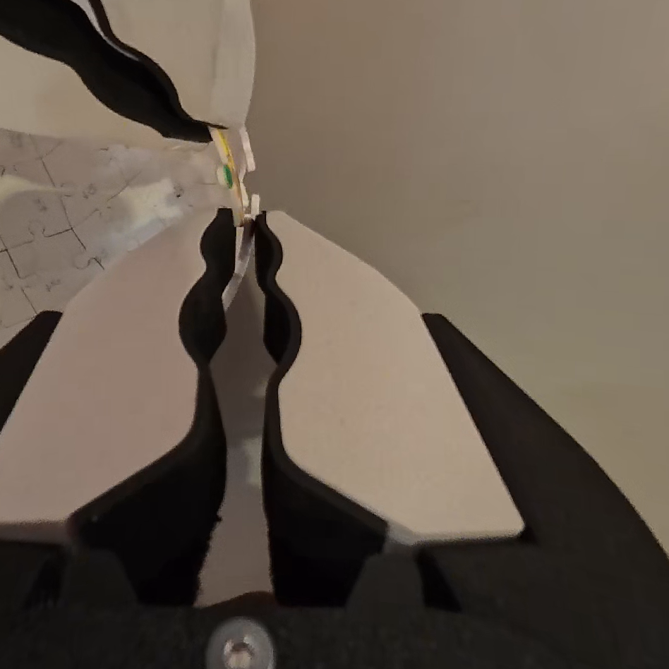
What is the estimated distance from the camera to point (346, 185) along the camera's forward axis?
0.217 metres

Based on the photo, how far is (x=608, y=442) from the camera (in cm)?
22.5

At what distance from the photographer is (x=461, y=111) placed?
22.3 cm

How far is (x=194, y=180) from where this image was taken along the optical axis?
0.599 feet

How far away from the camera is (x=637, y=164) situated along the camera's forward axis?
0.230 metres

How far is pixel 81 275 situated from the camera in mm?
191

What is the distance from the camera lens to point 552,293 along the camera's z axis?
0.737ft

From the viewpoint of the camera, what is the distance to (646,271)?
22.9 cm
